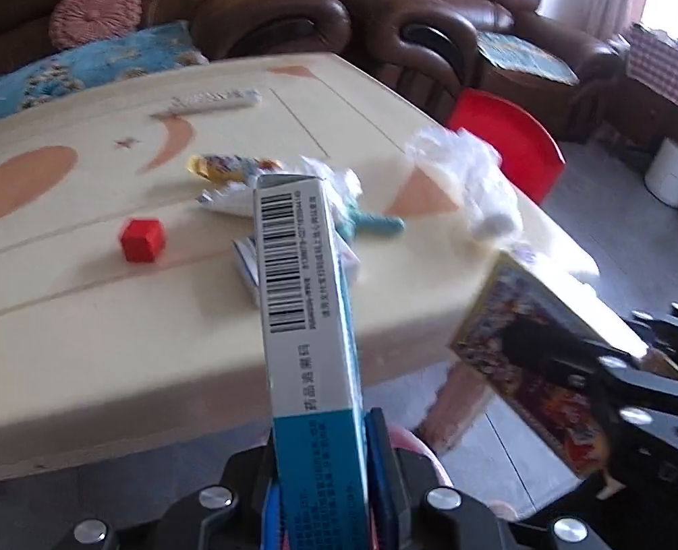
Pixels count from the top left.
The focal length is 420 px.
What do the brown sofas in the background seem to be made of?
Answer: Leather or imitation leather
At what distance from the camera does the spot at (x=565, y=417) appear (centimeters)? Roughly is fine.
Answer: 14 centimeters
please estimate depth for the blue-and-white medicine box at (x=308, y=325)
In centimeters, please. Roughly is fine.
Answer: 9 centimeters
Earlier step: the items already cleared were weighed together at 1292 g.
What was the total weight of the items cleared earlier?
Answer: The items cleared earlier weighed 1292 g in total.
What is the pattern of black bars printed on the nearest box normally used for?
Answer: It is scanned to identify the product.
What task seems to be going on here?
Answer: Items from a cluttered table are being picked up and moved with grippers.
